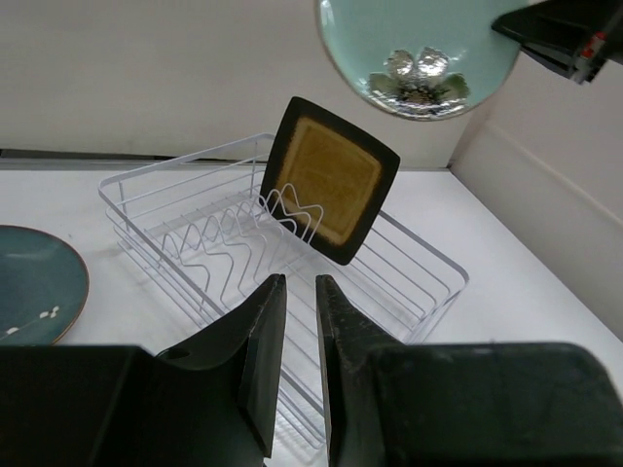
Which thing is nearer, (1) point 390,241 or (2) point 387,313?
(2) point 387,313

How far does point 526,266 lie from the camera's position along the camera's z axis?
0.79 m

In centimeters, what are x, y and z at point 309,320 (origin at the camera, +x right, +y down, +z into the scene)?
(-0.7, 11.3, 52.8)

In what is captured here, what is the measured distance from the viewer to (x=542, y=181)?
84.7 centimetres

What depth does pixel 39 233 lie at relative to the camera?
46.3 centimetres

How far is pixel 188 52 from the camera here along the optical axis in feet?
1.97

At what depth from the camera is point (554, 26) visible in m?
0.33

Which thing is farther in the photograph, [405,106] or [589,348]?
[589,348]

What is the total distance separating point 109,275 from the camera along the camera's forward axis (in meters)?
0.49

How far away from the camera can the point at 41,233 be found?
1.519ft

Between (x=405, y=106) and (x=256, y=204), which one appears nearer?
(x=405, y=106)

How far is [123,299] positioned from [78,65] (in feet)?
1.17

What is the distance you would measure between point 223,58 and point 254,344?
65.1 centimetres

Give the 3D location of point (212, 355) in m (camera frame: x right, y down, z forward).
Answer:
(-0.019, 0.022, 0.070)

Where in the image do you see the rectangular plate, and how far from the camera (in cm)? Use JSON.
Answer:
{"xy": [329, 180], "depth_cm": 54.9}

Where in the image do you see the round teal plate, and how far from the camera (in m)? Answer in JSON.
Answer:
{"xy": [34, 282], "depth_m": 0.433}

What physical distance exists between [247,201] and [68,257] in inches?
11.82

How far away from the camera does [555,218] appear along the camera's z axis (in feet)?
2.71

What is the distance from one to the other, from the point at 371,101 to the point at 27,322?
0.42m
